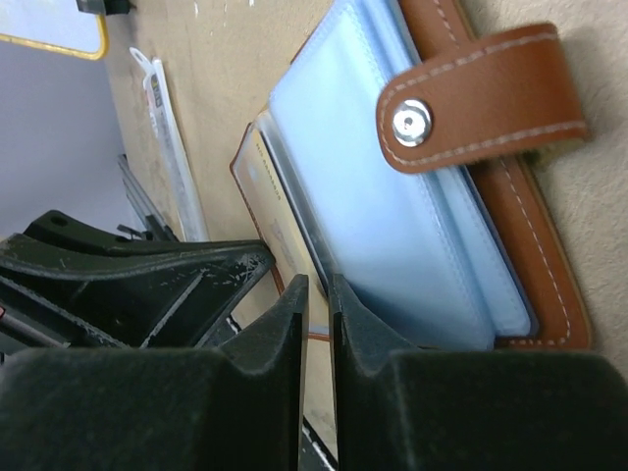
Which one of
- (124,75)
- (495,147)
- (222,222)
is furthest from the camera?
(124,75)

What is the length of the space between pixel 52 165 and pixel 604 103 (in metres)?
0.71

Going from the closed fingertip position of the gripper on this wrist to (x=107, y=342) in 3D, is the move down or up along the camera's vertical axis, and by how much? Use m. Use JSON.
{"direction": "down", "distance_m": 0.033}

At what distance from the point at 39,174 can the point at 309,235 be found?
62.2 cm

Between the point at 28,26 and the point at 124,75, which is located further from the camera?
the point at 124,75

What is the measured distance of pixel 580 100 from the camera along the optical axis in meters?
0.07

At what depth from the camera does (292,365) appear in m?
0.09

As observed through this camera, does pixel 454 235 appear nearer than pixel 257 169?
Yes

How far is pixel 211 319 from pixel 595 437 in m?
0.19

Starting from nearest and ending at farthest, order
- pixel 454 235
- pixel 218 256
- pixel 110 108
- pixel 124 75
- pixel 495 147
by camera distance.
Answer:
1. pixel 495 147
2. pixel 454 235
3. pixel 218 256
4. pixel 124 75
5. pixel 110 108

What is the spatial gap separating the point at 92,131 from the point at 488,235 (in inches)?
26.61

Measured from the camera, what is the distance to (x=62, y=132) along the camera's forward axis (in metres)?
0.58

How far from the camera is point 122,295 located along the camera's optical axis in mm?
188

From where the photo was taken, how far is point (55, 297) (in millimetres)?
176

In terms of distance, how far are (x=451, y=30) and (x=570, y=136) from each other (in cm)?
3.5

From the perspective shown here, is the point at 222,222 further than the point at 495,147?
Yes

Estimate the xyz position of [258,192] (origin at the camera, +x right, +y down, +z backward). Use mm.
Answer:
(-29, -23, -182)

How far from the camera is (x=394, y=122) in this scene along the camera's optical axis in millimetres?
84

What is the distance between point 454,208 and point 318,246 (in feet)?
0.22

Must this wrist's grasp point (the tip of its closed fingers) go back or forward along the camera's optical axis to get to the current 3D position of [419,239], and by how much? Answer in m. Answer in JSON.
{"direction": "back", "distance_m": 0.049}

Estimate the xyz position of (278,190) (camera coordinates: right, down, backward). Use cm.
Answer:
(-1.7, -2.1, -15.9)

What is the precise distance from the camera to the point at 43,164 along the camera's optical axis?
0.59 metres

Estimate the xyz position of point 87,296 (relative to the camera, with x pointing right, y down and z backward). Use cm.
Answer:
(-11.2, 2.7, -18.4)

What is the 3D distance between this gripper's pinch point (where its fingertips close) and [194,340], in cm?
9.0

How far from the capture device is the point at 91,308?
0.606 feet

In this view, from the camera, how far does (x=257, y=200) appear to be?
18.8 cm

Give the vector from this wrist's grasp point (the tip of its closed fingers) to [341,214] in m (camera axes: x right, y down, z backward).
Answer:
(0.008, -0.024, 0.022)
